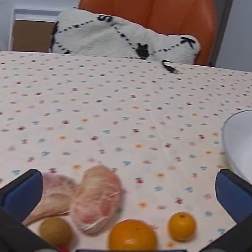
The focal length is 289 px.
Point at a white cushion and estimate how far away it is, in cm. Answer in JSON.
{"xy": [122, 37], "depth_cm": 88.3}
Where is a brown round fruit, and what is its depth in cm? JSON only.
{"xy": [55, 231], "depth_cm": 19.9}
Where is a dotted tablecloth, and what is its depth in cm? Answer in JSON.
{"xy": [64, 113], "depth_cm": 37.2}
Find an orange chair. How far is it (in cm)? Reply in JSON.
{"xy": [153, 1], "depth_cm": 98.1}
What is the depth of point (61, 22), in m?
0.89
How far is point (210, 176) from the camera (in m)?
0.31
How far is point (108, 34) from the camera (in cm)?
87.6
